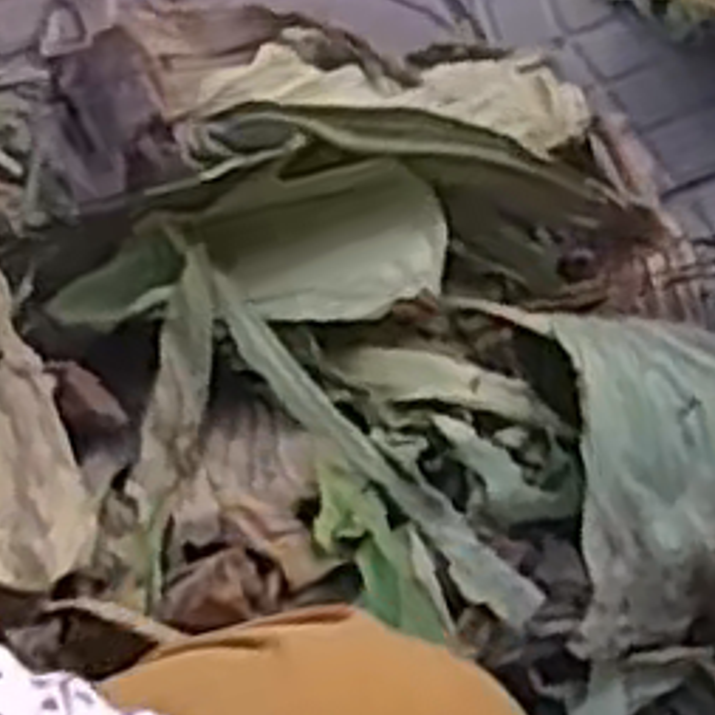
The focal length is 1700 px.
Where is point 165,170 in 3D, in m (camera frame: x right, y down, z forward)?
(-0.105, -0.103, 0.951)

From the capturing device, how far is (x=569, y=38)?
123.8 cm

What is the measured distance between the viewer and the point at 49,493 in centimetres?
95.5

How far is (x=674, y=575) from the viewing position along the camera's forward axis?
91.3 cm

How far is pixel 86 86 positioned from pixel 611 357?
0.33m

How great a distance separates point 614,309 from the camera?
1045 mm

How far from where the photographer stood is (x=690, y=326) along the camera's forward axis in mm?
1038

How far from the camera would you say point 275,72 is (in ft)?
3.57

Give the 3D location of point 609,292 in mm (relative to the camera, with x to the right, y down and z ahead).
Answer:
(156, -40, 1045)

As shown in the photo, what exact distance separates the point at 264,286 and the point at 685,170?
34.8 cm

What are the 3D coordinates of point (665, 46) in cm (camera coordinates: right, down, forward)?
(22.5, -22.8, 122.0)

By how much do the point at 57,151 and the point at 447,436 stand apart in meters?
0.27

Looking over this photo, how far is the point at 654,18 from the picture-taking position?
1229 millimetres

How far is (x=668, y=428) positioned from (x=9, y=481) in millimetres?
363

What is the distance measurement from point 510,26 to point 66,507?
1.706 feet

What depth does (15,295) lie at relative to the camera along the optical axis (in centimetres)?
97.6

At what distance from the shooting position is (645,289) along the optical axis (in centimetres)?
104.3
